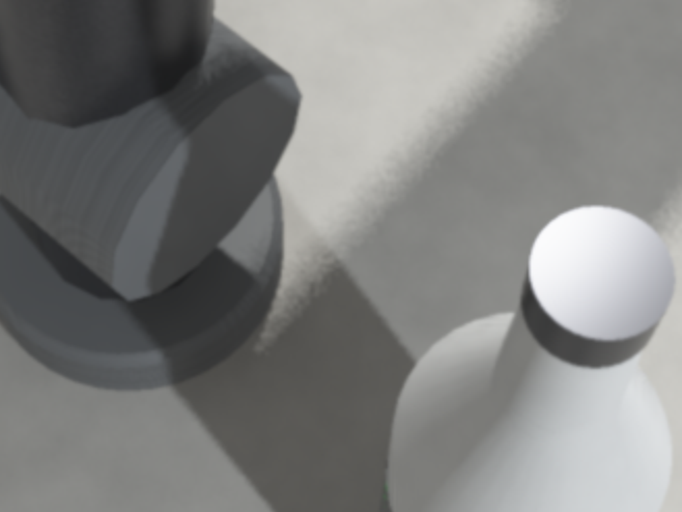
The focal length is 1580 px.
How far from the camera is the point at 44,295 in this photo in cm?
61.2

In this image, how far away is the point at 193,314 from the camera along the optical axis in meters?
0.611

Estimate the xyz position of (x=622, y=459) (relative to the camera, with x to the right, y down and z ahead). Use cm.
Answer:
(7.0, 5.0, 39.8)

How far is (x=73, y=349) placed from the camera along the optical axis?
1.983ft

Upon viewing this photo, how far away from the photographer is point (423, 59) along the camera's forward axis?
70.0 cm

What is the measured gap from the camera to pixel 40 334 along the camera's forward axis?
607 millimetres

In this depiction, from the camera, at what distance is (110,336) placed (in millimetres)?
606

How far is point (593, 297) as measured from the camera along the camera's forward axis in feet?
1.074

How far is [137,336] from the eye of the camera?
1.989 feet

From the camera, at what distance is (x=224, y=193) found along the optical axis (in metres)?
0.545
